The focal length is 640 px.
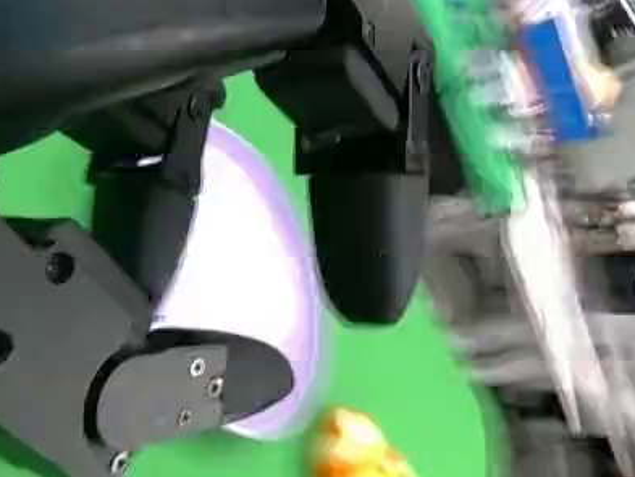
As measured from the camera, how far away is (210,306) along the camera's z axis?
0.38m

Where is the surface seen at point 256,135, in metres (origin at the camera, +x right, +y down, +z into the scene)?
(-0.048, -0.082, 0.502)

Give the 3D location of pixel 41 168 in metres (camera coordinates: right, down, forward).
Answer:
(-0.129, -0.033, 0.300)

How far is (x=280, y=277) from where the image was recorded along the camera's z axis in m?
0.46

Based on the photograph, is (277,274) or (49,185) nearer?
(49,185)

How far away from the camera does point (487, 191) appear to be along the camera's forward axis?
1.10 metres

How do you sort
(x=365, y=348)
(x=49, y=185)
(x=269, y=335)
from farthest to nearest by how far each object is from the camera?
1. (x=365, y=348)
2. (x=269, y=335)
3. (x=49, y=185)

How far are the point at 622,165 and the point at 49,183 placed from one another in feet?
4.71

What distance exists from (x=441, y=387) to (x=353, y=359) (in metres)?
0.21

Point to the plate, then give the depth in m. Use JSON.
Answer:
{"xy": [260, 241], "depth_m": 0.455}

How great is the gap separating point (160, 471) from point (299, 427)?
0.443ft

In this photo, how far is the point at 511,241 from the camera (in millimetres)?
1224

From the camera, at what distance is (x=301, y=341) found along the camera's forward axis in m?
0.45

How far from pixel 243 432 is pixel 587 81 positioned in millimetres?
991

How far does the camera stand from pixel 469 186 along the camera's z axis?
1.11 m

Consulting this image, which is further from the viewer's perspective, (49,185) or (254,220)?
(254,220)

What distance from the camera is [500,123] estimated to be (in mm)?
1142

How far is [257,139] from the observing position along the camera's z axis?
0.50 meters
